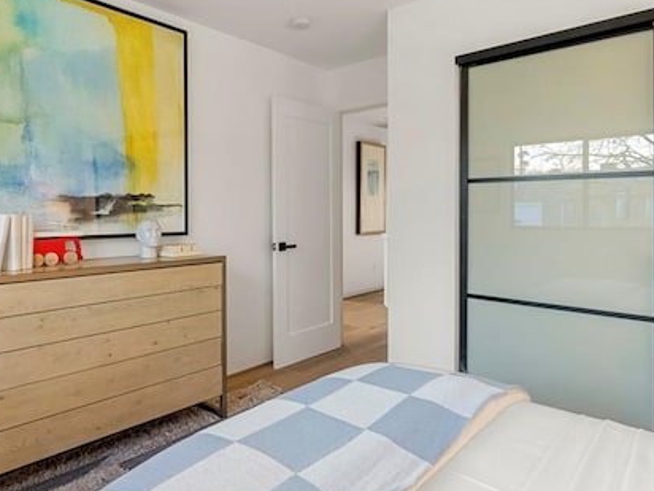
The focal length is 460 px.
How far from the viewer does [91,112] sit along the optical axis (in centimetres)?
239

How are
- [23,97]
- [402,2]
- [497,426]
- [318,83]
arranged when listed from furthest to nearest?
[318,83] > [402,2] > [23,97] > [497,426]

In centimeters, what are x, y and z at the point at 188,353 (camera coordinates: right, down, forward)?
(-80, 61, 259)

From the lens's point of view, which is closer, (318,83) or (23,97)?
(23,97)

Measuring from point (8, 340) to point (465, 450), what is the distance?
1746 millimetres

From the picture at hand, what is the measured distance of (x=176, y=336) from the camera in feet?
8.25

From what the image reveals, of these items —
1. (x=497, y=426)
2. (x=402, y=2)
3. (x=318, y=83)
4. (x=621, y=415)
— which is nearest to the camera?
(x=497, y=426)

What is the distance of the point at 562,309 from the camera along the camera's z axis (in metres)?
2.59

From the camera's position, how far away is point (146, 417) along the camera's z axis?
2375 millimetres

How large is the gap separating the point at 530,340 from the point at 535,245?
508mm

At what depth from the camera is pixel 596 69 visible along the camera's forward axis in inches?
95.2

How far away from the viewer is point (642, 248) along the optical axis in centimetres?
236

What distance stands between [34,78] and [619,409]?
130 inches

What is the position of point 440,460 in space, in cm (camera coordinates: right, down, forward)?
(26, 52, 122)

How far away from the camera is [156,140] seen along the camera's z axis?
2.76 meters

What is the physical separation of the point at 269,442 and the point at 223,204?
243 cm

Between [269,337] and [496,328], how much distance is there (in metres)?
1.74

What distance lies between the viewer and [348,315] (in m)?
5.63

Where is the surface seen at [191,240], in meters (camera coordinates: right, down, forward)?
(-0.95, -0.03, 3.10)

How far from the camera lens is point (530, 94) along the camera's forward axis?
260cm

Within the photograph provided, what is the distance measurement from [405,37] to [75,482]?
10.0 feet

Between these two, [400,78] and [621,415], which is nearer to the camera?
[621,415]
